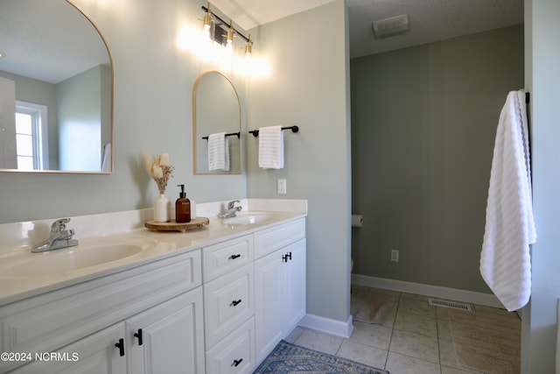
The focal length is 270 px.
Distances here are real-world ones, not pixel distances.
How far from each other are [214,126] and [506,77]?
8.46 feet

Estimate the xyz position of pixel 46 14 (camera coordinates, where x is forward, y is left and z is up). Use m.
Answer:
(1.13, 0.99, 0.73)

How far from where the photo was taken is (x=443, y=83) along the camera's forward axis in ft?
8.41

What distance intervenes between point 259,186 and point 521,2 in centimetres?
246

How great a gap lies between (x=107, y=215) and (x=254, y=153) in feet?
4.13

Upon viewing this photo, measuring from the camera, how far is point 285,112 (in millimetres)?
2170

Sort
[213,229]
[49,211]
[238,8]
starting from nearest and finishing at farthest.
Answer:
[49,211] < [213,229] < [238,8]

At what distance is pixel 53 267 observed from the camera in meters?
0.98

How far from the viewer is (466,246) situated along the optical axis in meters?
2.51

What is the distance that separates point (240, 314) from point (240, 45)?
2069mm

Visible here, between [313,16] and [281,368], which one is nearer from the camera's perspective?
[281,368]

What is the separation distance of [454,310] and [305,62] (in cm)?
248

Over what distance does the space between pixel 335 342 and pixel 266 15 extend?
2.56 meters

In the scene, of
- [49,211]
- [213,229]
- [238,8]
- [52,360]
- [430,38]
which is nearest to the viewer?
[52,360]

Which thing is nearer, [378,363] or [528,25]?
[528,25]

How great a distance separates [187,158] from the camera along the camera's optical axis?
1771mm

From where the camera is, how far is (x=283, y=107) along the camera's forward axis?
7.15ft

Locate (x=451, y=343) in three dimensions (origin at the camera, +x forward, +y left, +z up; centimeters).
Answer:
(187, -121, -110)

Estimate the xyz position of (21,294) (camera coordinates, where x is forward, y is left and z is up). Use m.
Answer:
(0.64, 0.62, -0.26)

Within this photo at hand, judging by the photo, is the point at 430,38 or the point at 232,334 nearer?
the point at 232,334

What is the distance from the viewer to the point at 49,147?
113cm

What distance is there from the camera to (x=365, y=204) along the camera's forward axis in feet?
9.59

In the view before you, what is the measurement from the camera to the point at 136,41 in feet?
4.78
